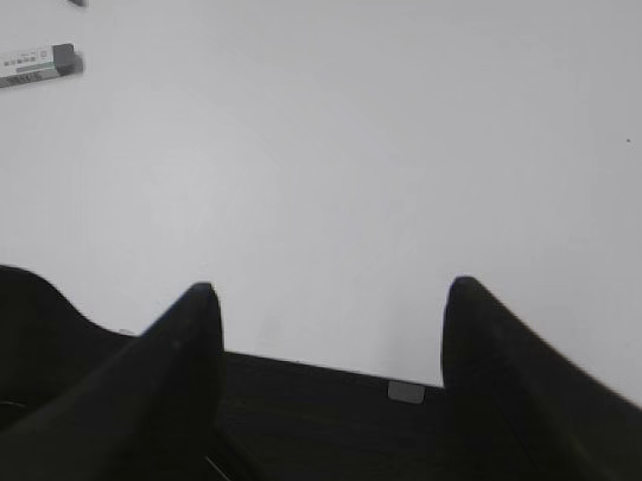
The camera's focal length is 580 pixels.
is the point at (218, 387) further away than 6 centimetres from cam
Yes.

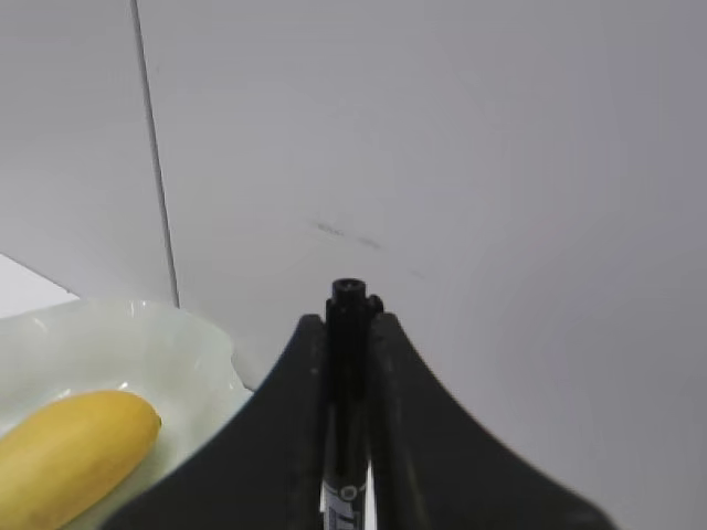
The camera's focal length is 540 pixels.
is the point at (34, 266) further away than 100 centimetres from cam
No.

